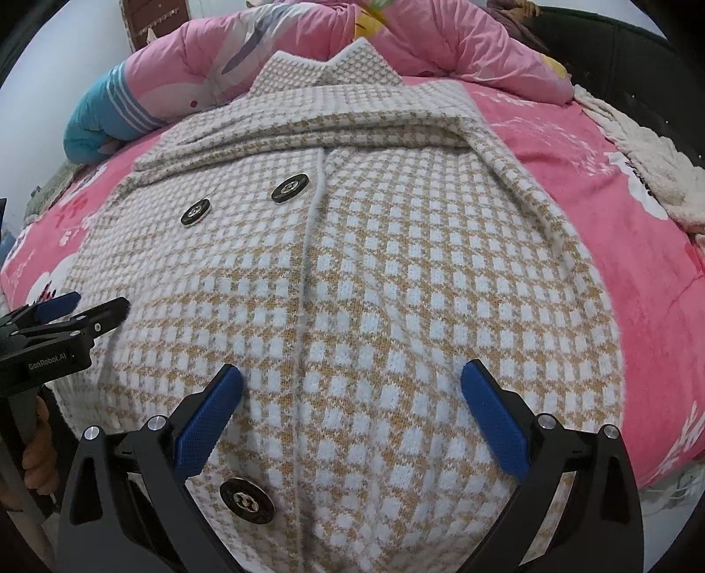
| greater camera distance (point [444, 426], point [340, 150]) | point [340, 150] |
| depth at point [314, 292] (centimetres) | 12.0 |
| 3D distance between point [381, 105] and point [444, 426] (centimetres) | 26.5 |
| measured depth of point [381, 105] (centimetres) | 21.8 |
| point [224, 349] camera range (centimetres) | 11.2 |
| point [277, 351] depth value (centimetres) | 10.8 |
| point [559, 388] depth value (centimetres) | 8.9 |
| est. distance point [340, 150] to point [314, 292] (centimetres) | 14.2 |
